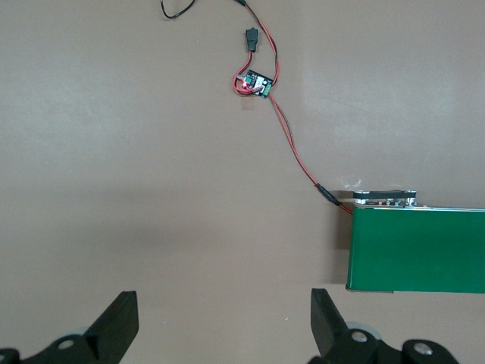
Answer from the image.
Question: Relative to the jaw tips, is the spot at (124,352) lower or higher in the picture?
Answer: The spot at (124,352) is lower in the picture.

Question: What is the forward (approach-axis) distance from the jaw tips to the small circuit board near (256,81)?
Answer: Close to 38.1 centimetres.

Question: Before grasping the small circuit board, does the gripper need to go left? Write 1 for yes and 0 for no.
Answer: 0

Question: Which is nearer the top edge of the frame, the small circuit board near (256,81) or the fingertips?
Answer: The small circuit board near (256,81) is closer to the top edge than the fingertips.

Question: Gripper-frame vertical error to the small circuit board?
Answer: Approximately 21.5 centimetres up.

